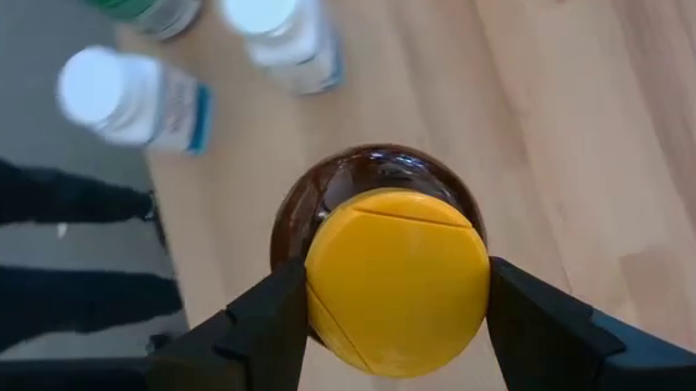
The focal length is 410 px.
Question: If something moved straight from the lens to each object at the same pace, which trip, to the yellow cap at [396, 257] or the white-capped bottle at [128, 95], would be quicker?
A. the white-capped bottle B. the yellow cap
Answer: B

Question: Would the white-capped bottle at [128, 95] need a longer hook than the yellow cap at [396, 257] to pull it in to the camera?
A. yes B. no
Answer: A

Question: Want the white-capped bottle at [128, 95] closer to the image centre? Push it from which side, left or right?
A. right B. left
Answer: B

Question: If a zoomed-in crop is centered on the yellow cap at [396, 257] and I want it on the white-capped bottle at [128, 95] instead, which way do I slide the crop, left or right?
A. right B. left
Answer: B

